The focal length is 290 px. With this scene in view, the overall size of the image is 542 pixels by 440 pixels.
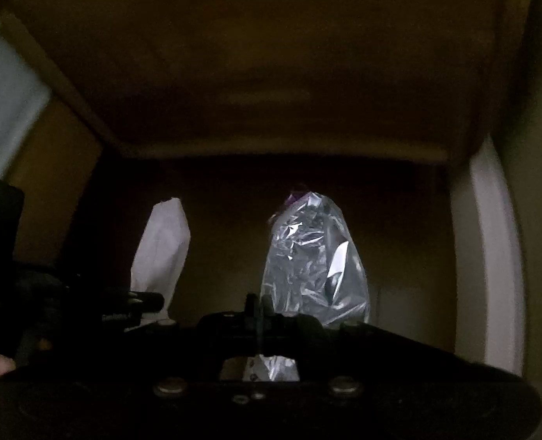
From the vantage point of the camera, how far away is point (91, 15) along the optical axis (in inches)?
7.62

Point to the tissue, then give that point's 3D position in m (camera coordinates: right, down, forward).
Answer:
[162, 248], at (-0.101, 0.026, 0.259)

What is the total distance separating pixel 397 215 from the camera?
1.359 feet

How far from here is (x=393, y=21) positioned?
0.180 meters

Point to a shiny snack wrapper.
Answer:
(314,260)

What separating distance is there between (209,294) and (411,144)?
0.353m

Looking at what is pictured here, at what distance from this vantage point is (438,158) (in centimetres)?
31.4

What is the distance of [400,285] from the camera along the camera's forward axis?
14.74 inches

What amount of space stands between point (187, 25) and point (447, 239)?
0.427 metres

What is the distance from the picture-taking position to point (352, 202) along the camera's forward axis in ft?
1.453

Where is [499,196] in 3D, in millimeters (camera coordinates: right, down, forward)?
(272, -32, 267)

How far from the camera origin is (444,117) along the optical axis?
256 mm

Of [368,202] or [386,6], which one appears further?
[368,202]

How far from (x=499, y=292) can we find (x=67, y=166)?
1.776 ft

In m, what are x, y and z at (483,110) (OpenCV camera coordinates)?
(0.220, -0.116, 0.226)

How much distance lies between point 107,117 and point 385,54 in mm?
346

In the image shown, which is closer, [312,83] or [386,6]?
[386,6]

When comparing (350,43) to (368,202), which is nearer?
(350,43)

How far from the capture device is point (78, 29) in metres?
0.207
